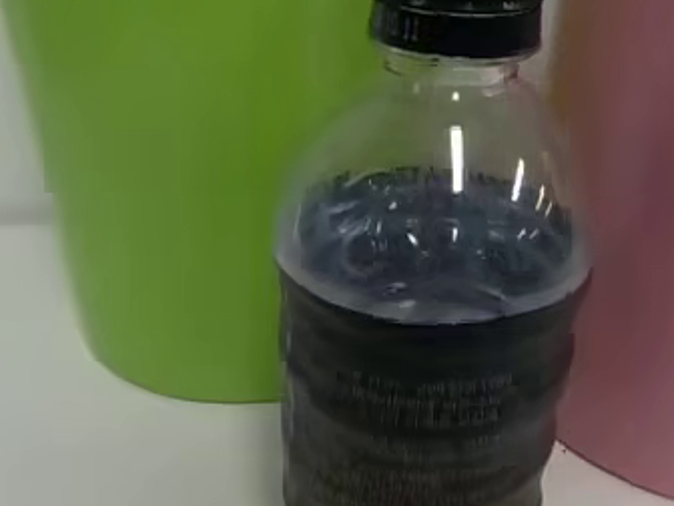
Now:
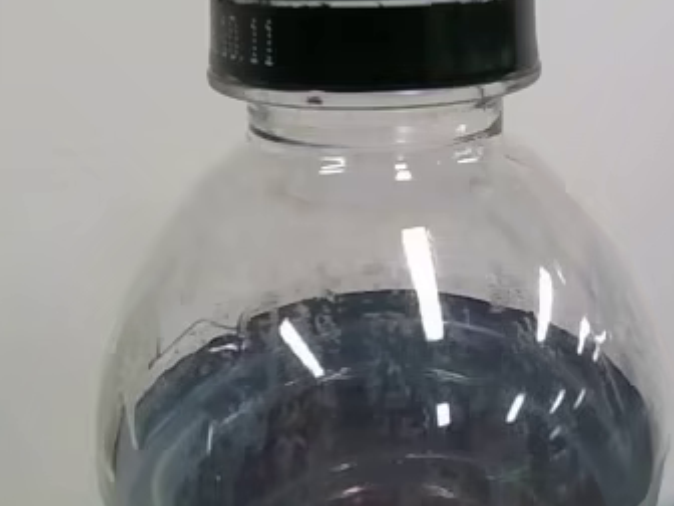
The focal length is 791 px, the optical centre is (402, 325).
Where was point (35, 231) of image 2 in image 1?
out of view
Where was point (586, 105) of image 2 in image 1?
out of view
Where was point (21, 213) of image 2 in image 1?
out of view
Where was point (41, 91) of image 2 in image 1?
out of view
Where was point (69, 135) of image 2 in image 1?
out of view
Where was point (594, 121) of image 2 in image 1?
out of view
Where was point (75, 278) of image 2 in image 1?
out of view
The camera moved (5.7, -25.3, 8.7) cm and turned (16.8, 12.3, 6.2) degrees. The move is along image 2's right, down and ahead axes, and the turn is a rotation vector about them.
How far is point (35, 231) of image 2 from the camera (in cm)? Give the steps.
Match in image 1: out of view, so can't triangulate
Depth: about 25.3 cm
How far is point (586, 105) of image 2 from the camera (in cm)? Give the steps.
Match in image 1: out of view, so can't triangulate
Depth: about 30.9 cm
